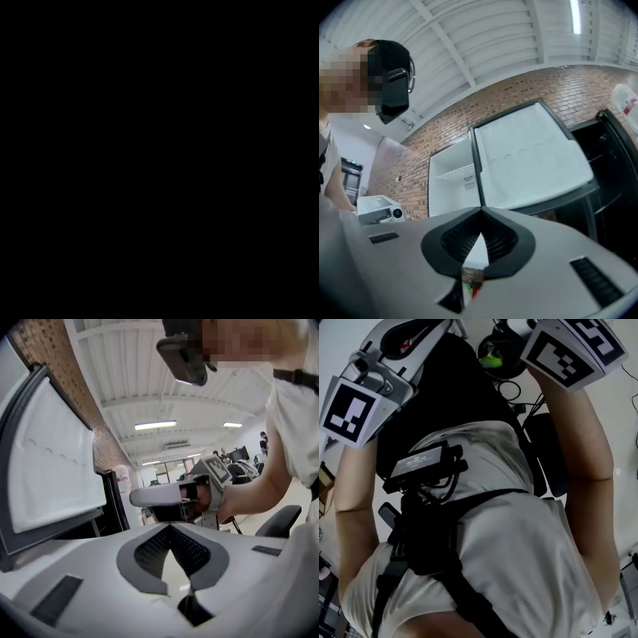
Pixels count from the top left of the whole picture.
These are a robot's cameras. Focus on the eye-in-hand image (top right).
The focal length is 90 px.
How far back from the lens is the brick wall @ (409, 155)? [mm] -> 1540 mm, roughly.
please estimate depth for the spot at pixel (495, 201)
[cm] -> It's 28.8 cm away.
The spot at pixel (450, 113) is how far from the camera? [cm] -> It's roughly 139.2 cm from the lens.
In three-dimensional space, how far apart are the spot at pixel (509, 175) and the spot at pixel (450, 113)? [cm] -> roughly 146.0 cm
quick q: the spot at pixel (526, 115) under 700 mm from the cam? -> Yes.
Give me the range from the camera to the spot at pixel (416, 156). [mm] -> Estimated at 1407 mm.
